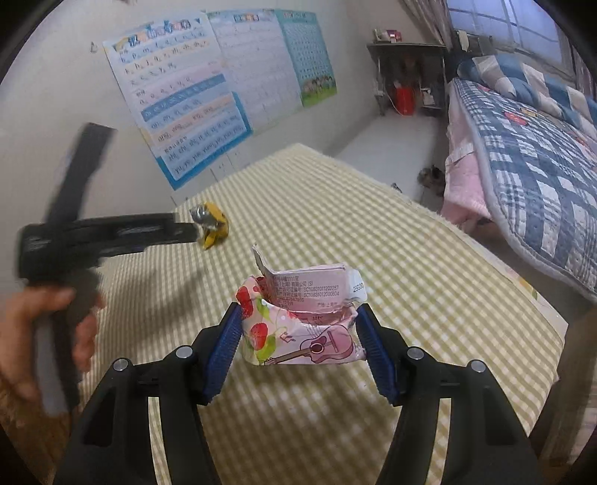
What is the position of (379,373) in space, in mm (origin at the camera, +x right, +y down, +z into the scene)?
(31, 47, 76)

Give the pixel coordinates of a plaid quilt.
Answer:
(529, 180)

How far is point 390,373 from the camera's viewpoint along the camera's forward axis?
2.62 inches

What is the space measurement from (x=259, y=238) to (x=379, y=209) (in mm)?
146

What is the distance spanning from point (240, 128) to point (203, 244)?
27.11 inches

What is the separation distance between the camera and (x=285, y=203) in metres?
0.307

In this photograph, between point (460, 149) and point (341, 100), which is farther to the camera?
point (341, 100)

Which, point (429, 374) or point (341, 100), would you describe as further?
point (341, 100)

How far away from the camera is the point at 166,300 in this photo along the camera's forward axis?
0.242 meters

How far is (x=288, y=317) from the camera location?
0.105 metres

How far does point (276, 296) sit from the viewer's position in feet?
0.402

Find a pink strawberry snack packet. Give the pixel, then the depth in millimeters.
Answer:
(302, 321), 111 millimeters

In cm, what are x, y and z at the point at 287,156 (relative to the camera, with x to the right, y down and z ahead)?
(-2.2, -18.6, 41.9)

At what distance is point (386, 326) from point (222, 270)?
0.182 metres

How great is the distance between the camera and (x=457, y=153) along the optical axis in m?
0.277

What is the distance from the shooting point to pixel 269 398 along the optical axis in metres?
0.146

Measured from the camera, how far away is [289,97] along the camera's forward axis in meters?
0.926

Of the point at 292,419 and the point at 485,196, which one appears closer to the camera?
the point at 292,419

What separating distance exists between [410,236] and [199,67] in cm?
83.3
